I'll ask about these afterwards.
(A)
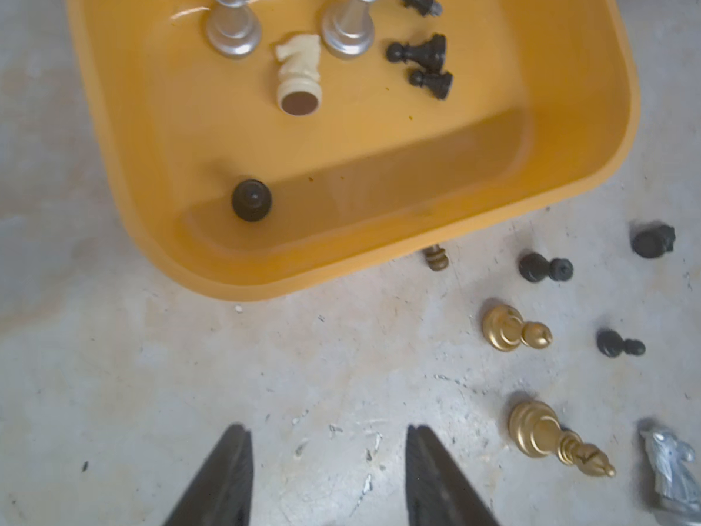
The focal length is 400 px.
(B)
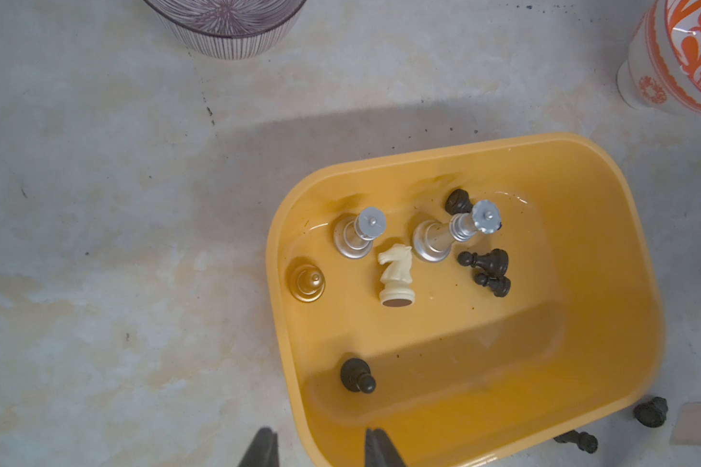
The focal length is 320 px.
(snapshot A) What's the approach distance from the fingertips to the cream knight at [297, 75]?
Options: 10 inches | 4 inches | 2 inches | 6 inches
6 inches
